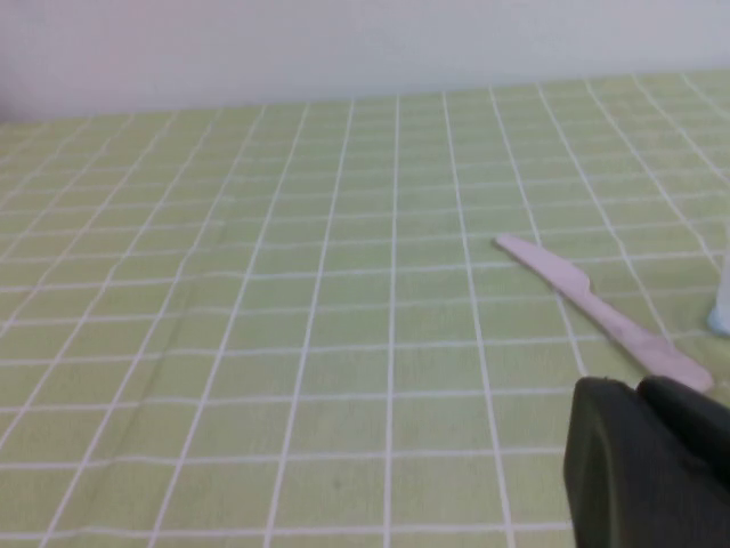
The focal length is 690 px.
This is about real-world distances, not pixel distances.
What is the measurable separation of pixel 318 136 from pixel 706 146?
347 mm

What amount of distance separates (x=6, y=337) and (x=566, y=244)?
366 millimetres

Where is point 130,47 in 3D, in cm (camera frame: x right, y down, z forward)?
(-25.5, -25.2, 75.4)

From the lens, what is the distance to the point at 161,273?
489 millimetres

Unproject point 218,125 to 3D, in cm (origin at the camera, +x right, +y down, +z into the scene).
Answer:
(-16.0, -16.7, 74.8)

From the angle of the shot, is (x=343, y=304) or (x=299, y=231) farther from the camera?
(x=299, y=231)

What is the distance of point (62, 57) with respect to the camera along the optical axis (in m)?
0.77

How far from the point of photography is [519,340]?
383mm

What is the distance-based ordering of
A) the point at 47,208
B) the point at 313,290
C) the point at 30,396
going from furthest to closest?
the point at 47,208
the point at 313,290
the point at 30,396

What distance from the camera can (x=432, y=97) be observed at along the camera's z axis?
0.75 m

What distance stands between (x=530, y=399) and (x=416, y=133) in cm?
38.2

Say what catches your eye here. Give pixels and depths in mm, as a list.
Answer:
- pink knife (605, 314): 389 mm

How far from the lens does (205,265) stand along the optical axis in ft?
1.61

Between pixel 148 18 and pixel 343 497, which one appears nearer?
pixel 343 497

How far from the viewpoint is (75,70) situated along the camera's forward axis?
77.3cm

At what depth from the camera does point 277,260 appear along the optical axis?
0.49m

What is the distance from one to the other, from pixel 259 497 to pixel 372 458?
54mm

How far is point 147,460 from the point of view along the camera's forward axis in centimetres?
33.7
